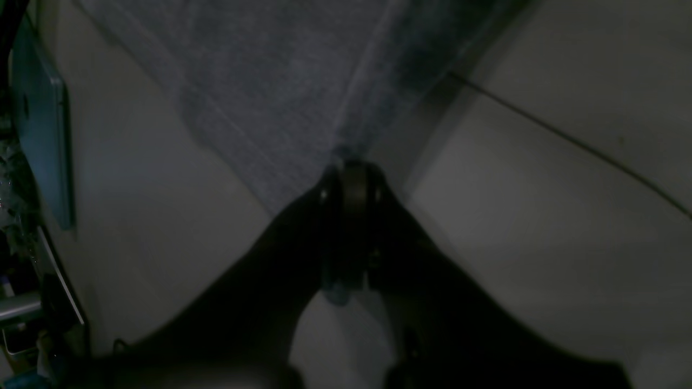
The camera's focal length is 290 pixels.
**Please compute the straight-line distance between the surface at (x=350, y=217) and the surface at (x=579, y=207). Round it.**
~7 centimeters

**Would you say the surface at (x=350, y=217) sits under 14 centimeters away from the camera? Yes or no?**
yes

**How far off is the surface at (x=579, y=207) from whoever took this picture? Round it.**
~9 centimeters

